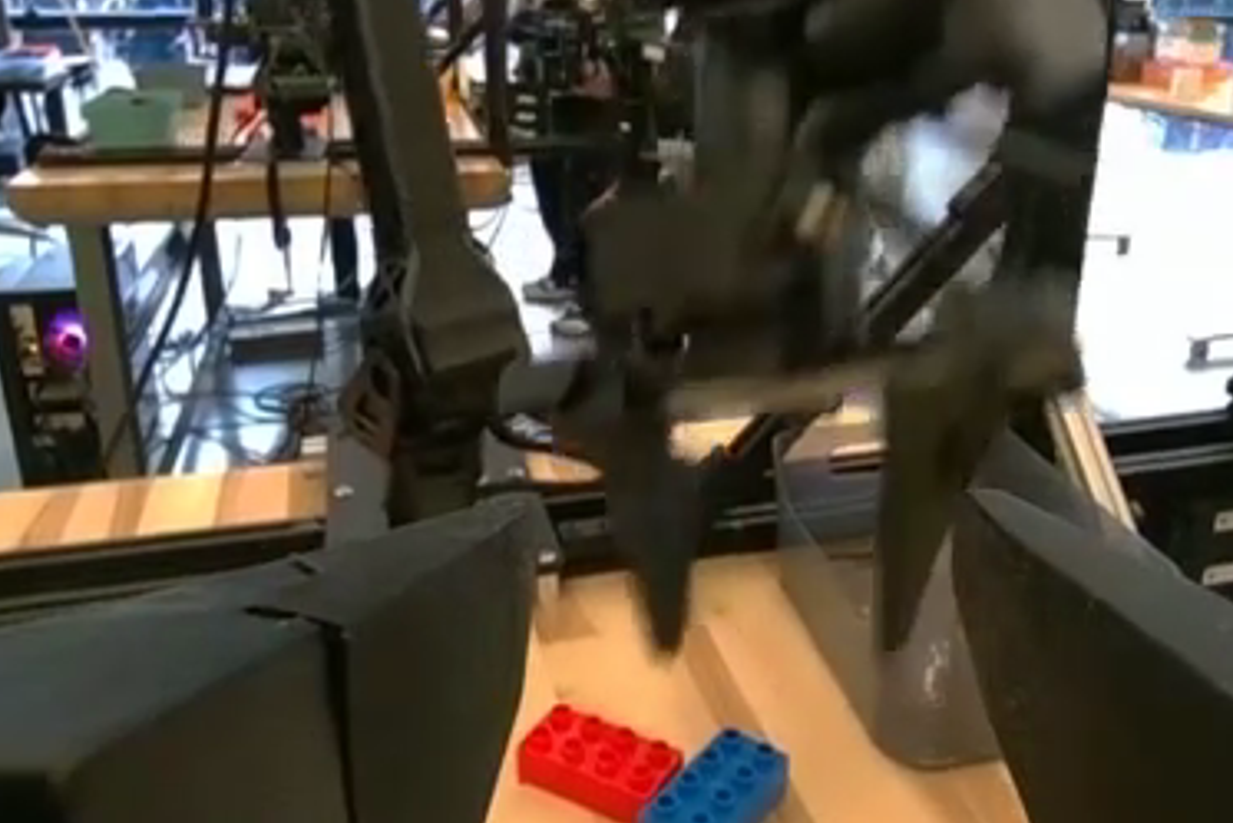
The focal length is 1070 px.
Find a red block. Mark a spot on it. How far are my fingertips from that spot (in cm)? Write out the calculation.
Where the fingertips would meet: at (742, 544), depth: about 11.0 cm
Red block: at (590, 758), depth: about 45.0 cm
Forward = object depth - fingertip depth = 45.0 - 11.0 = 34.0 cm
Right of the fingertips: about -3.2 cm
Down from the fingertips: about 15.0 cm
Total distance = sqrt(forward^2 + right^2 + down^2) = sqrt(34.0^2 + (-3.2)^2 + 15.0^2) = 37.3 cm
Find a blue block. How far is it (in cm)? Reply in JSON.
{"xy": [715, 804], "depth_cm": 42.0}
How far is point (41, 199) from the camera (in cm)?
160.1
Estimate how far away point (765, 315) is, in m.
0.319
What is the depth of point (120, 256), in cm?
178.6
